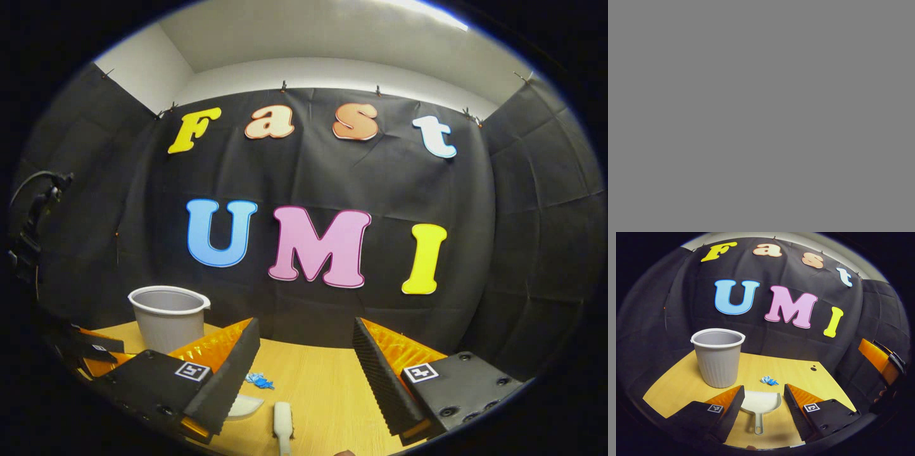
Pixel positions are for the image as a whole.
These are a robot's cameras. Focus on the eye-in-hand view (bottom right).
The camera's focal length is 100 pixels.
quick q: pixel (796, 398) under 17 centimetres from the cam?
Yes.
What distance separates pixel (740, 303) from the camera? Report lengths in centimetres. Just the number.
53.7
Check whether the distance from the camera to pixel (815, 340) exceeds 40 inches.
No.
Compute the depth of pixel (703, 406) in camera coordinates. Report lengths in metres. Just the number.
0.064
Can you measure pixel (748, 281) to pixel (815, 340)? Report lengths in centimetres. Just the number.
63.4
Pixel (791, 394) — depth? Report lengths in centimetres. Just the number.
10.7
